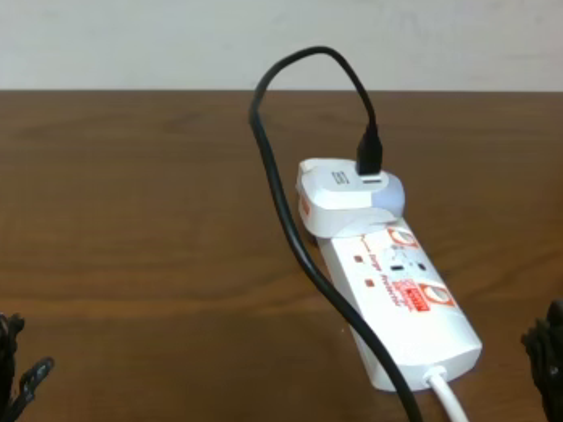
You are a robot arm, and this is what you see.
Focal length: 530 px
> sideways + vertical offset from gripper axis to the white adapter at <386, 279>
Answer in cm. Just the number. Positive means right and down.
[+7.6, +12.8]
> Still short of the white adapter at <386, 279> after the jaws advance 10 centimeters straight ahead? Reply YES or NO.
YES
